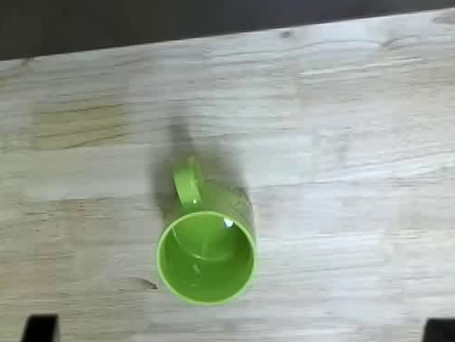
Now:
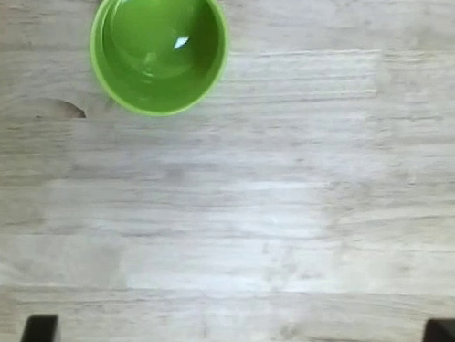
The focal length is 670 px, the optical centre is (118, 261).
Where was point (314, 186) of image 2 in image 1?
[343, 331]
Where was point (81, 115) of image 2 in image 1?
[154, 287]
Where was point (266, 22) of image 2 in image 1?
[289, 216]
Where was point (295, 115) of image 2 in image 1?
[321, 280]
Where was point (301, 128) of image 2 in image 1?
[326, 289]
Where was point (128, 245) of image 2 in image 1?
out of view
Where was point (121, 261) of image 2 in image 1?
out of view
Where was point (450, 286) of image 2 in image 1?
out of view
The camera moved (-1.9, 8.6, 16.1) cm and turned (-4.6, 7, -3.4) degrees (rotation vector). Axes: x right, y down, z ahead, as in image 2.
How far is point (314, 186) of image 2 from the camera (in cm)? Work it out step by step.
Same point in image 1: (343, 331)
Lens distortion: small
With the camera's turn undone = (343, 331) rotated by (4.6, -7, 3.4) degrees = (251, 286)
Disparity in y = 286 - 186 = 100 px
Pixels from centre = 286 - 261 = 25 px
Depth = (focal length * move down - pixels from centre * move ahead) / disparity = (670 * 8.6 - 25 * 16.1) / 100 = (5762 - 402.5) / 100 = 5359.5 / 100 = 53.6 cm
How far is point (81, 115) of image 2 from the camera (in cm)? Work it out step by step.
Same point in image 1: (154, 287)
Lens distortion: small
With the camera's turn undone = (154, 287) rotated by (4.6, -7, 3.4) degrees = (72, 233)
Disparity in y = 233 - 115 = 118 px
Pixels from centre = 233 - 261 = -28 px
Depth = (focal length * move down - pixels from centre * move ahead) / disparity = (670 * 8.6 - (-28) * 16.1) / 118 = (5762 - (-450.8)) / 118 = 6212.8 / 118 = 52.7 cm
